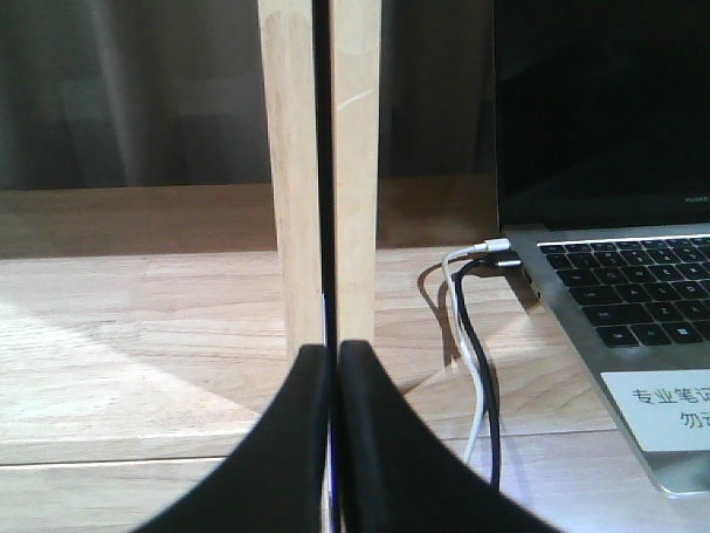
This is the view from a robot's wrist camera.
Estimate the distance between the camera and the laptop near (629, 298). (in cm) Roughly is fine. Number only.
Answer: 37
Depth reading at the spot at pixel (318, 456)? (in cm) Roughly is fine. Number only.
Answer: 8
Distance of the spot at pixel (509, 86) from the lens? (in cm) Roughly is fine. Number only.
Answer: 43
